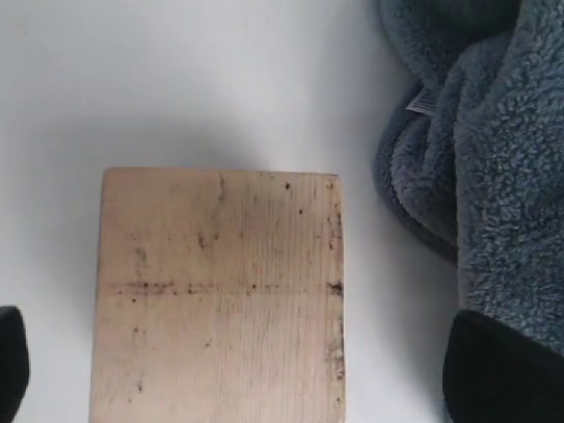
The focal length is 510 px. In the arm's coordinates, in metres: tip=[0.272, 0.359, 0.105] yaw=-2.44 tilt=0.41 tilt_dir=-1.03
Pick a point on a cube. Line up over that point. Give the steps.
Cube: at (218, 299)
Going straight down, the gripper lands at: (225, 345)
Offset right in the image ≈ -0.003 m
Offset up in the image ≈ 0.014 m
Image right, in the arm's axes = (cos(yaw), sin(yaw)) = (cos(-2.44), sin(-2.44)) = (-0.764, -0.645)
Image up, in the arm's axes = (-sin(yaw), cos(yaw)) = (0.645, -0.764)
Move = offset right × image right + offset up × image up = -0.003 × (-0.764, -0.645) + 0.014 × (0.645, -0.764) = (0.011, -0.009) m
Target = tip + move = (0.272, 0.359) + (0.011, -0.009) = (0.283, 0.350) m
Distance to move = √(0.011² + (-0.009)²) = 0.014 m
Lined up before moving (within 0.02 m)? 0.014 < 0.02, so yes
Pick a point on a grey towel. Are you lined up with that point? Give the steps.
Grey towel: at (493, 186)
Going straight down, the gripper lands at: (225, 345)
Offset right in the image ≈ 0.089 m
Offset up in the image ≈ 0.052 m
Image right, in the arm's axes = (cos(yaw), sin(yaw)) = (cos(-2.44), sin(-2.44)) = (-0.764, -0.645)
Image up, in the arm's axes = (-sin(yaw), cos(yaw)) = (0.645, -0.764)
Move = offset right × image right + offset up × image up = 0.089 × (-0.764, -0.645) + 0.052 × (0.645, -0.764) = (-0.034, -0.097) m
Target = tip + move = (0.272, 0.359) + (-0.034, -0.097) = (0.238, 0.262) m
Distance to move = √((-0.034)² + (-0.097)²) = 0.103 m
Lined up (within 0.02 m)? 0.103 ≥ 0.02, so no
